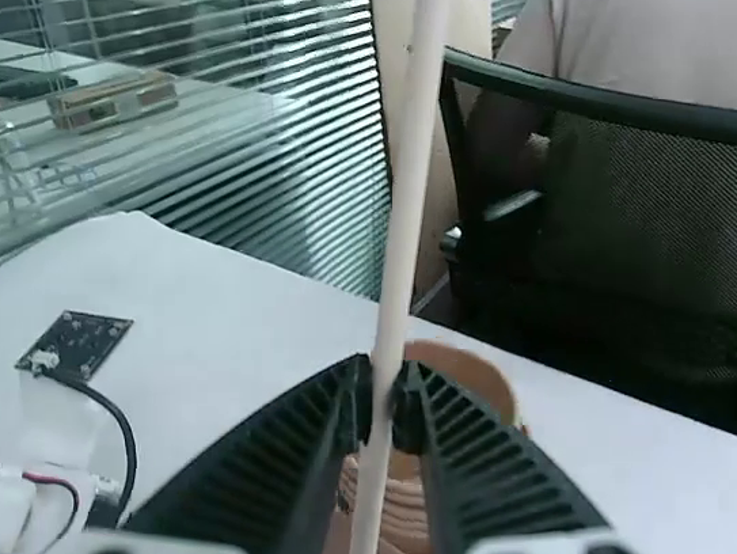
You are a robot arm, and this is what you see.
### Which sits closer to the camera, point (x=281, y=473) or point (x=677, y=511), in this frame?
a: point (x=677, y=511) b: point (x=281, y=473)
b

### Give an estimate of the distance between point (x=14, y=169) and point (x=677, y=511).
a: 780 mm b: 1351 mm
a

### Between point (x=14, y=169) and point (x=345, y=228), which is nearer the lens?
a: point (x=14, y=169) b: point (x=345, y=228)
a

### Which has the lower depth value, point (x=225, y=91) or point (x=519, y=232)?
a: point (x=519, y=232) b: point (x=225, y=91)
a

### In three-dimensional space, how far apart are point (x=26, y=152) and point (x=281, y=473)?
a: 806 mm b: 453 mm
a

### In this picture, how far from the camera is point (x=26, y=152)?
a: 768 mm b: 2734 mm c: 1449 mm
a

